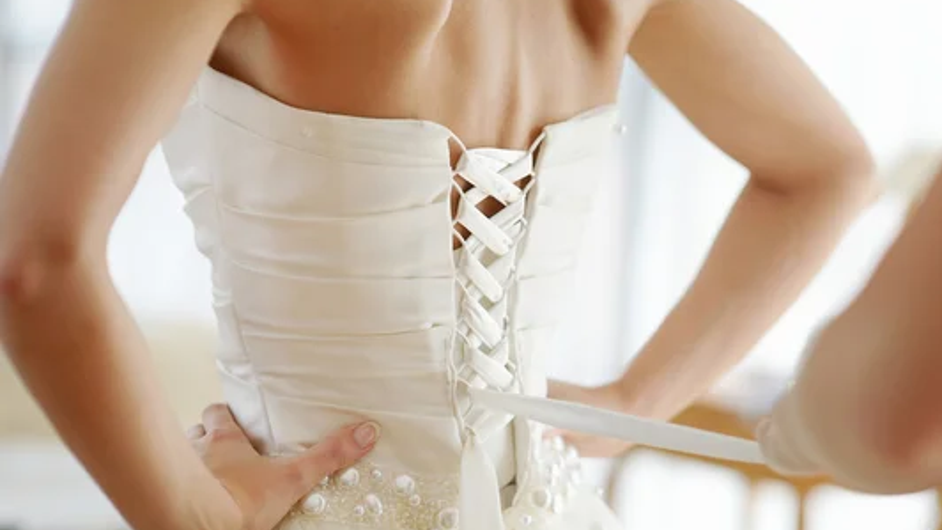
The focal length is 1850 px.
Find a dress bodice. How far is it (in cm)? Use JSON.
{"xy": [378, 266], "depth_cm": 131.9}
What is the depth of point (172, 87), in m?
1.15
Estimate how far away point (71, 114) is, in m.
1.13
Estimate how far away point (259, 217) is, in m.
1.31
